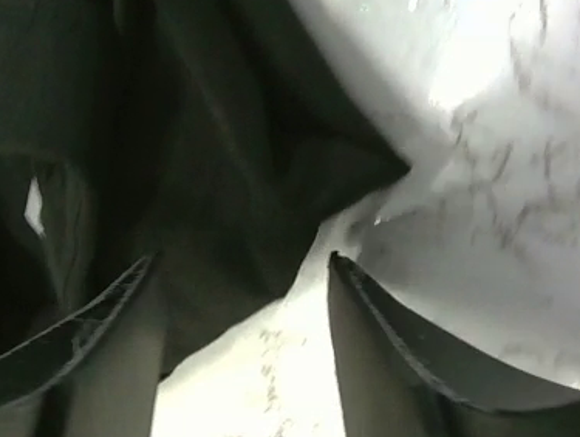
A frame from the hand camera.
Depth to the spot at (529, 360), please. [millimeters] 129 millimeters
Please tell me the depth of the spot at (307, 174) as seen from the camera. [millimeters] 134 millimeters
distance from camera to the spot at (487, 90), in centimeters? 11.1 centimeters
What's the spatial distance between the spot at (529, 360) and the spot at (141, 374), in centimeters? 7.9 centimeters
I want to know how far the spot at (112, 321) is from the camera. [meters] 0.100 meters
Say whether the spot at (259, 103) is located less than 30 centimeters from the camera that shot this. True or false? true
